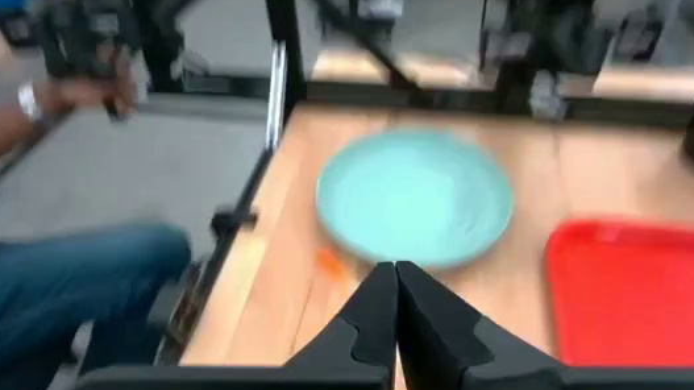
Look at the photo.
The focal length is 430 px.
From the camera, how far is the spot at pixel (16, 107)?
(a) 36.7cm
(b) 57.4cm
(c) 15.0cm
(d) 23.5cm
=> (b)
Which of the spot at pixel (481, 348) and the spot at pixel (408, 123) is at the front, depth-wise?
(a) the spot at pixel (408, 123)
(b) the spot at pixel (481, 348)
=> (b)
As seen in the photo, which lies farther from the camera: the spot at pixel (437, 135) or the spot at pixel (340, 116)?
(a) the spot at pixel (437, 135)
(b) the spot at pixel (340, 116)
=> (b)
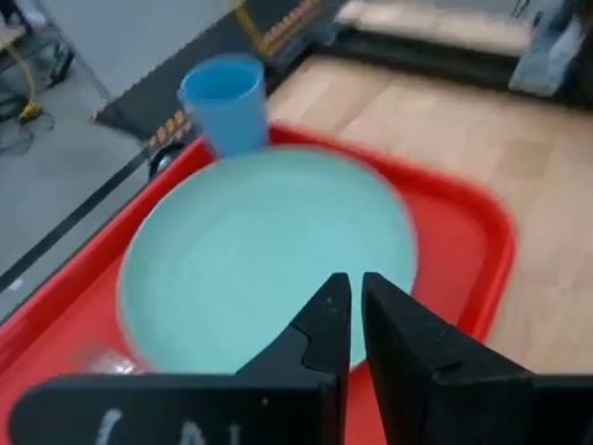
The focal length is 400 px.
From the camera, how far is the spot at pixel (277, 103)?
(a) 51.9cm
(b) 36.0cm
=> (a)
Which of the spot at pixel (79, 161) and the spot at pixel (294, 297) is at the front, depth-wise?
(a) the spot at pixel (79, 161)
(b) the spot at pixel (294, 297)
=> (b)
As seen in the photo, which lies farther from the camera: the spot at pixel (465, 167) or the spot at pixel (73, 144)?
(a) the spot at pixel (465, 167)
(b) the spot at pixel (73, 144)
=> (b)
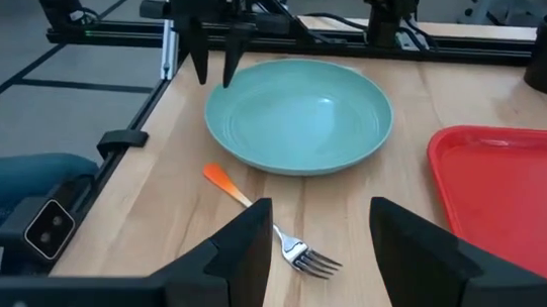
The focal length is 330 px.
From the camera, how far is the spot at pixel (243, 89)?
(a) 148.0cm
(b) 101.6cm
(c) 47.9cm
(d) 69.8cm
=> (c)
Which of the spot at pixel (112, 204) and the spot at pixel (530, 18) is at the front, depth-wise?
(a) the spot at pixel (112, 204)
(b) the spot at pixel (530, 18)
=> (a)
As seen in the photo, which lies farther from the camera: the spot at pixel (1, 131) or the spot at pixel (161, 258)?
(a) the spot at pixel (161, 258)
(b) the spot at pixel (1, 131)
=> (b)
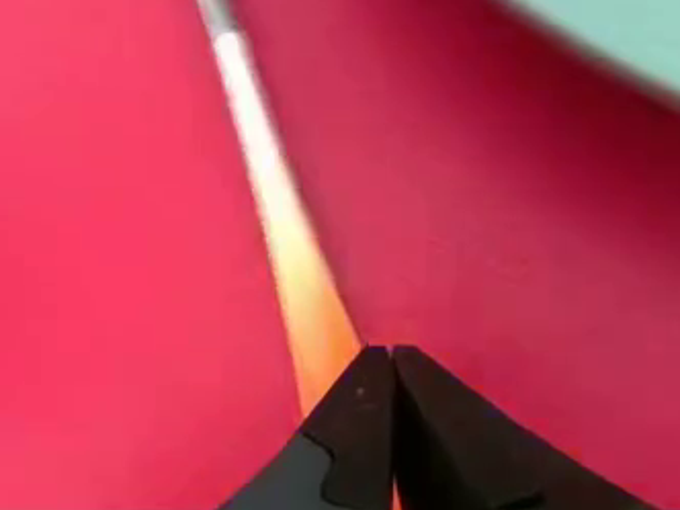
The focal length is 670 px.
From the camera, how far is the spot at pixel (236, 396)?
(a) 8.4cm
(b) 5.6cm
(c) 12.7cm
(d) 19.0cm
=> (c)
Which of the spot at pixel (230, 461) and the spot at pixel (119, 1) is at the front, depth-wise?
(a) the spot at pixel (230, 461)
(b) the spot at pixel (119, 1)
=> (a)
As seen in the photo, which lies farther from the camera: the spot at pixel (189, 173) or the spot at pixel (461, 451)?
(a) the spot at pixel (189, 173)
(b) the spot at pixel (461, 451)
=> (a)
